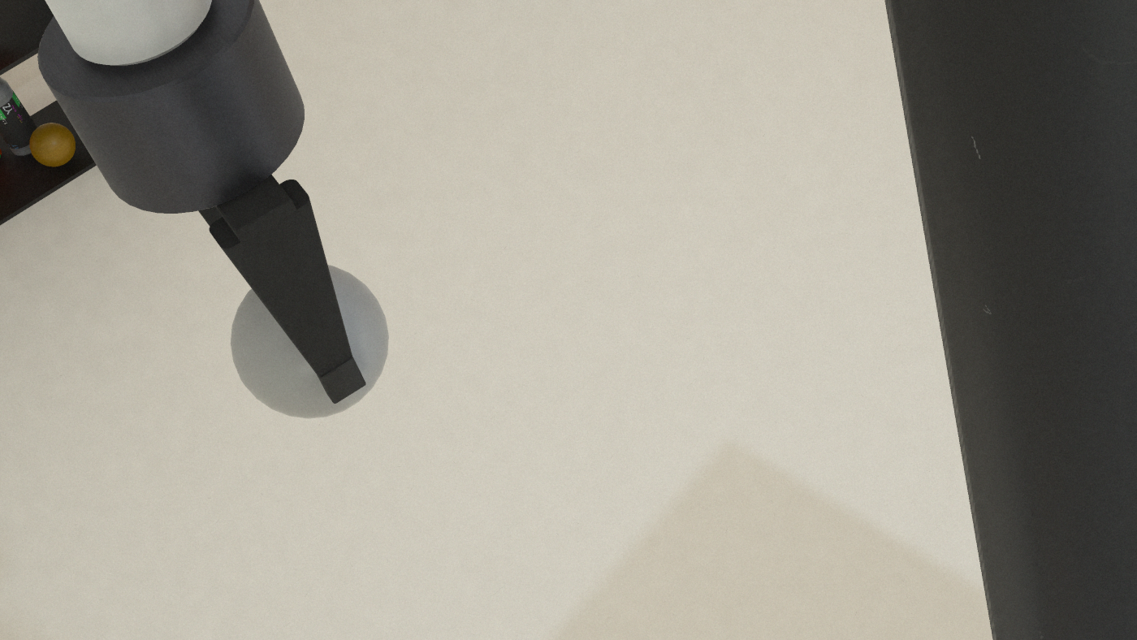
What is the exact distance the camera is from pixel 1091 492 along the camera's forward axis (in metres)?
0.239

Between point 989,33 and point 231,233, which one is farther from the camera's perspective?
point 231,233

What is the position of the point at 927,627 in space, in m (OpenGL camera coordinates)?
(0.363, -0.311, -1.480)

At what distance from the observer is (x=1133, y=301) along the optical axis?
0.662 feet

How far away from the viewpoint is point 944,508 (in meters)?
1.560

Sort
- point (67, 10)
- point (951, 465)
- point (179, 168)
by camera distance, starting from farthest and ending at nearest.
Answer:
point (951, 465) → point (179, 168) → point (67, 10)

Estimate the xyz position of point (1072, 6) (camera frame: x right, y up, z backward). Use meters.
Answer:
(0.059, 0.037, -0.170)

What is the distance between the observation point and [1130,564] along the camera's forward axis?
24.8 centimetres

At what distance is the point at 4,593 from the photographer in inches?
69.28

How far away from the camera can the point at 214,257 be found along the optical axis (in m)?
2.057

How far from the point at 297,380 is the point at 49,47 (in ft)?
0.556

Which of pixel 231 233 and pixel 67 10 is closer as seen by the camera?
pixel 67 10

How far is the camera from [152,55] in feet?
1.555

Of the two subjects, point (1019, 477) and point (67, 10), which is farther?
point (67, 10)

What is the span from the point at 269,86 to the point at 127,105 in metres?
0.050

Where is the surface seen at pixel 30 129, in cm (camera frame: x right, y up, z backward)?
(-83.6, 29.6, -227.2)

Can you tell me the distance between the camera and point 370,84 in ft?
7.310

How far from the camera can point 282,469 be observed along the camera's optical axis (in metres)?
1.788

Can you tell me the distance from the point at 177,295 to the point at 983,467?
1.865m

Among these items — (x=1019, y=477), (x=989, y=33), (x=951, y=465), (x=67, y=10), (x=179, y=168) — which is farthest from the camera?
(x=951, y=465)

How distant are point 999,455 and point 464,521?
4.780 feet

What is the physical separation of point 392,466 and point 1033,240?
62.47 inches

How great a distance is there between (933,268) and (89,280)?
6.506ft
